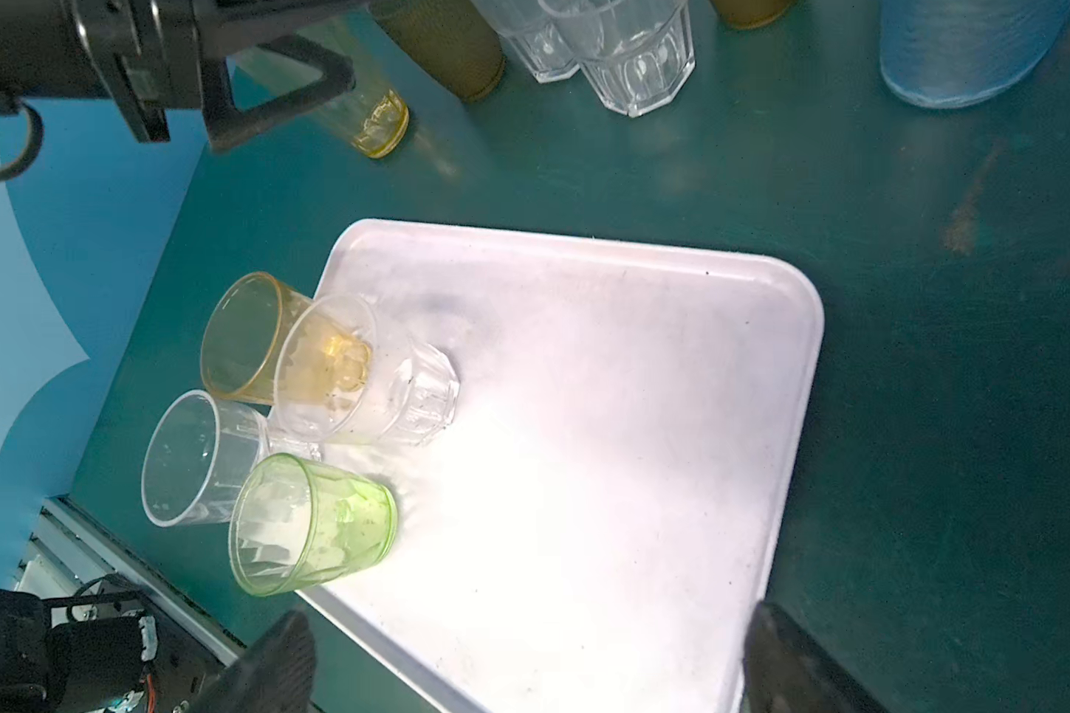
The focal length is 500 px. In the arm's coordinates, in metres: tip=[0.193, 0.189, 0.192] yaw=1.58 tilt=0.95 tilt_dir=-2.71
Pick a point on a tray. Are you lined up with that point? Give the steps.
Tray: pixel (554, 601)
Where the gripper would land if lowered straight down: (694, 584)
Gap right in the picture ≈ -0.075 m
Gap up in the picture ≈ -0.010 m
Picture right, in the arm's axes = (cos(yaw), sin(yaw)) = (cos(1.58), sin(1.58)) = (-0.009, 1.000)
Picture up, in the arm's axes = (-sin(yaw), cos(yaw)) = (-1.000, -0.009)
Move = gap right × picture right + gap up × picture up = -0.075 × (-0.009, 1.000) + (-0.010) × (-1.000, -0.009) = (0.011, -0.075) m
Target = tip + move = (0.193, 0.189) + (0.011, -0.075) = (0.204, 0.114) m
Length of the move = √(0.011² + (-0.075)²) = 0.076 m
Lined up (within 0.02 m)? 0.076 ≥ 0.02, so no
